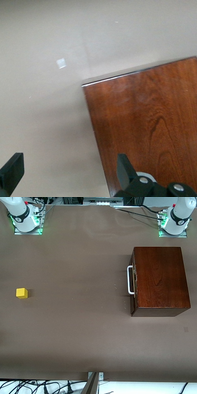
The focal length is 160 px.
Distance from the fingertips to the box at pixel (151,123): 264 mm.
